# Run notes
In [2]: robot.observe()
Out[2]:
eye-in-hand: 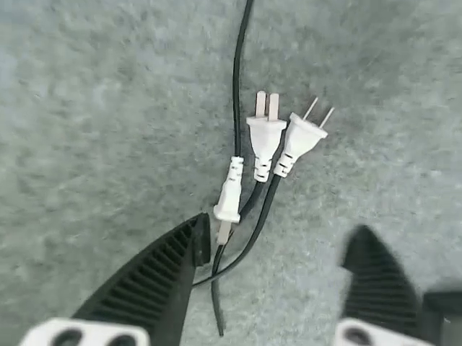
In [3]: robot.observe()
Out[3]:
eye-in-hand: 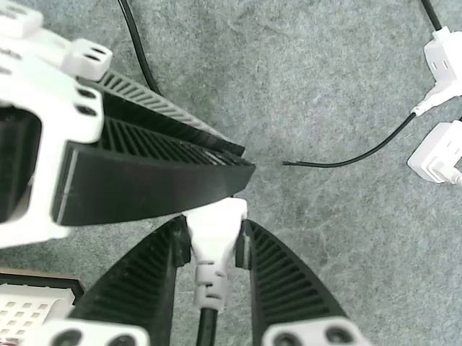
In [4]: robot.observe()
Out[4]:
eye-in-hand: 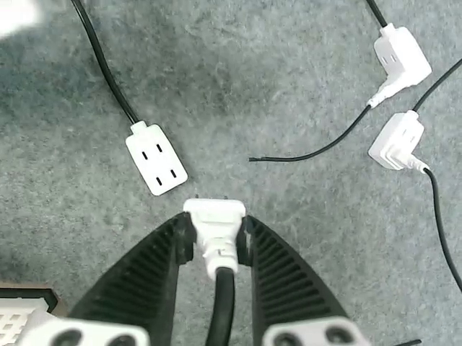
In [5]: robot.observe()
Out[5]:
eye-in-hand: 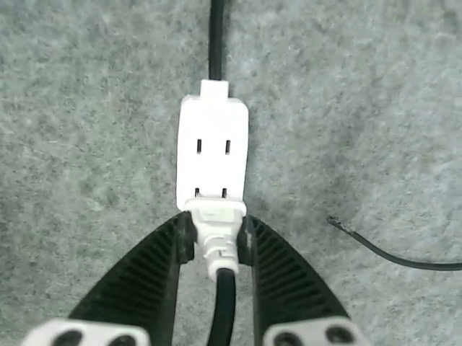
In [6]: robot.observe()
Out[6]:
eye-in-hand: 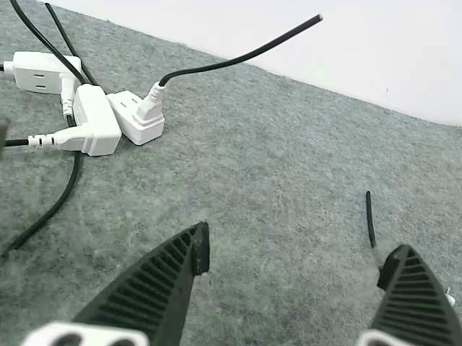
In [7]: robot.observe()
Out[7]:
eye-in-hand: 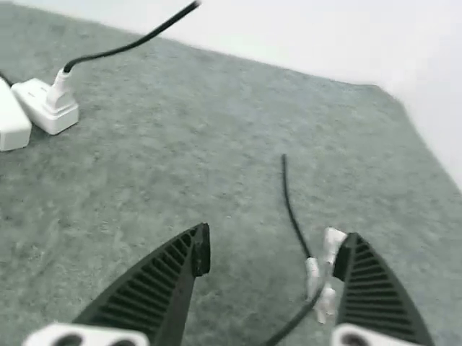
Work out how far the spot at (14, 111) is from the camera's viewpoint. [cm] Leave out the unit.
24.1
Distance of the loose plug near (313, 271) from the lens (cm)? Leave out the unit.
26.8
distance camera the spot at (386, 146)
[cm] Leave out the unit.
42.3
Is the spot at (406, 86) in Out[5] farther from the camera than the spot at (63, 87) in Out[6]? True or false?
false
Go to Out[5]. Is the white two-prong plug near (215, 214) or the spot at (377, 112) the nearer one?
white two-prong plug near (215, 214)
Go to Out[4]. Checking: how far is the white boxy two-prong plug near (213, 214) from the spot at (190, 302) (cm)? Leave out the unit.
18.5
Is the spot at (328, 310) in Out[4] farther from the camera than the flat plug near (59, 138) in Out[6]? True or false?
false
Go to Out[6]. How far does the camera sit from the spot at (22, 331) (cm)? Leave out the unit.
16.7
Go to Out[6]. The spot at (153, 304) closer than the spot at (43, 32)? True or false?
true
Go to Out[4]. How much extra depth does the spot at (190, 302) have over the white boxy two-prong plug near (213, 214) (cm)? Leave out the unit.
15.5
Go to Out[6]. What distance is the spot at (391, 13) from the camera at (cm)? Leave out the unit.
39.1
